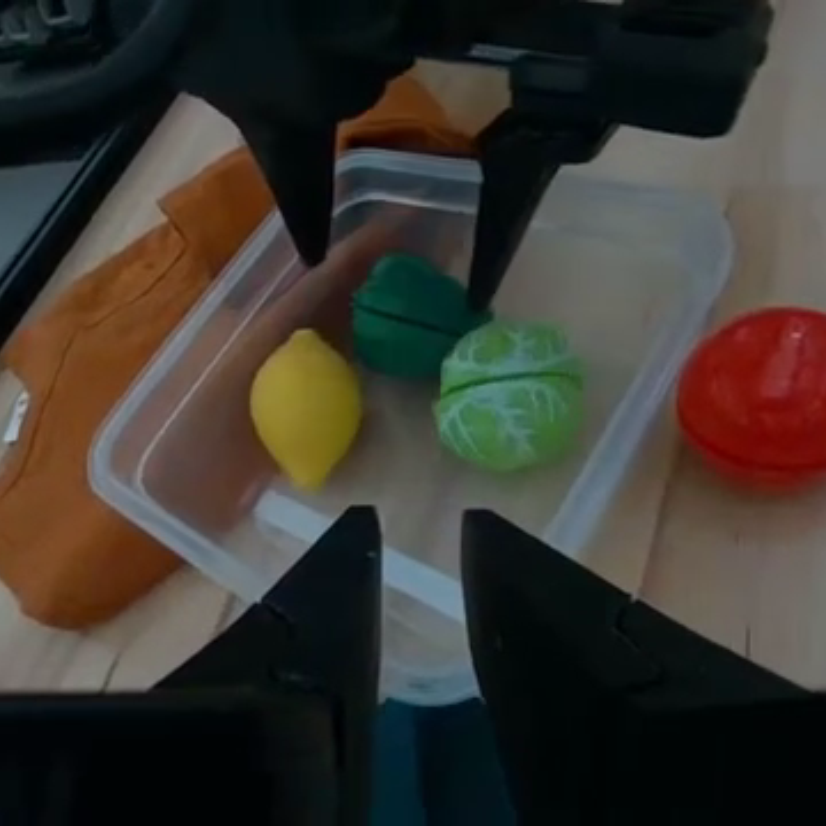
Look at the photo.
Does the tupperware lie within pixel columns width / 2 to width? yes
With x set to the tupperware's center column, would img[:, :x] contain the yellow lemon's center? yes
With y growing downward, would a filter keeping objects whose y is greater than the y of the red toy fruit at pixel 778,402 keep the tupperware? no
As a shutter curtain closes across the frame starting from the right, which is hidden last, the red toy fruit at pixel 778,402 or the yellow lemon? the yellow lemon
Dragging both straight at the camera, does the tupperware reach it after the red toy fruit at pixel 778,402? yes
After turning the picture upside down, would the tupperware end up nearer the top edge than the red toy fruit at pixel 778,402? no
